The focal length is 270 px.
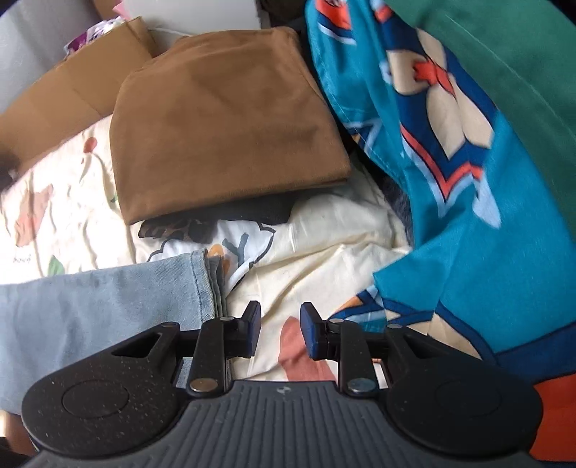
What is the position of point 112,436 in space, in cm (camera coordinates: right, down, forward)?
(-3.6, 3.9, 3.6)

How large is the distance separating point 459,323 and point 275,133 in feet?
0.802

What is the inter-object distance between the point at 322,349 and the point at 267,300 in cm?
17.5

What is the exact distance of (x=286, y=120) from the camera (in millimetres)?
276

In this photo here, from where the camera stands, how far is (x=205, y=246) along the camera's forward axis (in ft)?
0.999

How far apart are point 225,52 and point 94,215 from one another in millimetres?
334

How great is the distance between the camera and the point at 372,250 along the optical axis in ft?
0.850

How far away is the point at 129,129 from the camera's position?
0.890ft

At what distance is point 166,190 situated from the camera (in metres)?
0.277

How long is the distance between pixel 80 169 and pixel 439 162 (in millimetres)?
636

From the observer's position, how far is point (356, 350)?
0.077 m

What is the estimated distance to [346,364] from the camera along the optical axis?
0.227 feet

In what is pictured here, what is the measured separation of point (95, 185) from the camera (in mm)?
398

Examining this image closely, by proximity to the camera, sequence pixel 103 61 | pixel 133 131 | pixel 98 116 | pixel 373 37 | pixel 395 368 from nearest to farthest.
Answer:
pixel 395 368 < pixel 373 37 < pixel 133 131 < pixel 103 61 < pixel 98 116

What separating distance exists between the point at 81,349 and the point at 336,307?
0.340m

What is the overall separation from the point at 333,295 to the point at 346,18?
0.285m

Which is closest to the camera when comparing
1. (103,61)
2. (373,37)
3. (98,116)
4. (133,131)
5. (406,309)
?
(373,37)

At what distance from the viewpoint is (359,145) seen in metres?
0.293

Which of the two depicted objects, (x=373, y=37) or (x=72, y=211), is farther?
(x=72, y=211)

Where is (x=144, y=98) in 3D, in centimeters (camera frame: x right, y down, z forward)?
(-18.7, -19.1, 27.5)

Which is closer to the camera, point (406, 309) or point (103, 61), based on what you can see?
point (406, 309)

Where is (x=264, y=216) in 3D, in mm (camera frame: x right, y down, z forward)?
(-25, -32, 289)

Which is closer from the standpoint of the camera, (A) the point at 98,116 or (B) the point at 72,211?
(B) the point at 72,211
